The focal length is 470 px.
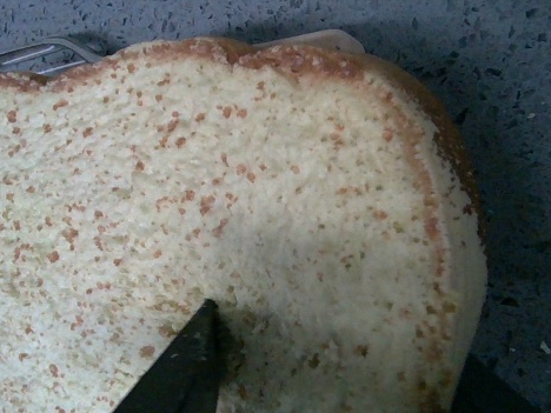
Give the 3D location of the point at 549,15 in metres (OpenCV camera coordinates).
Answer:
(0.057, -0.040, 0.098)

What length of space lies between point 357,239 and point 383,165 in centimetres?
1.3

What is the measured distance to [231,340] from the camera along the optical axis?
0.311 feet

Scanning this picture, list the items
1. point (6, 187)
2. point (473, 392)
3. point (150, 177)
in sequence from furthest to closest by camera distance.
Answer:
point (6, 187) → point (150, 177) → point (473, 392)

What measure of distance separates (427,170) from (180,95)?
0.051 metres

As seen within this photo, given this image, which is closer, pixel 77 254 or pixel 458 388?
pixel 458 388

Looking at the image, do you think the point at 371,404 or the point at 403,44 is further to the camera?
the point at 403,44

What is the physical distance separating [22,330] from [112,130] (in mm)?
63

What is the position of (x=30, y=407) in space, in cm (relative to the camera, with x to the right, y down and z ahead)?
(-6.7, 5.5, 12.5)

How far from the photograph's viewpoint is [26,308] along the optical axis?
0.401 ft

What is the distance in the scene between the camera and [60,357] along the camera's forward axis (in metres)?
0.118

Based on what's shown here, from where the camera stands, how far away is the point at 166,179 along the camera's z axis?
3.90 inches

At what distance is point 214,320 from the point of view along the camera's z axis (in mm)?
94

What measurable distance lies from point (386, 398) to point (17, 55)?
0.167 meters

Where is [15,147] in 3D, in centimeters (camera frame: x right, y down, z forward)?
(-6.8, -1.5, 11.9)

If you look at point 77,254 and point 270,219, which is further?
point 77,254

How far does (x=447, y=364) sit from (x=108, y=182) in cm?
7.9

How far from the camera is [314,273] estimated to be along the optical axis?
85mm

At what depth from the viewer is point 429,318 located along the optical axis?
7.6 centimetres

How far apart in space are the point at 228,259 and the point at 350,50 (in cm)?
5.6

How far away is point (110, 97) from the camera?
4.08 inches

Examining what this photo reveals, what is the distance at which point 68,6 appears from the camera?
0.155 metres

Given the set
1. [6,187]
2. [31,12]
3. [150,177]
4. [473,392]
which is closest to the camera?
[473,392]
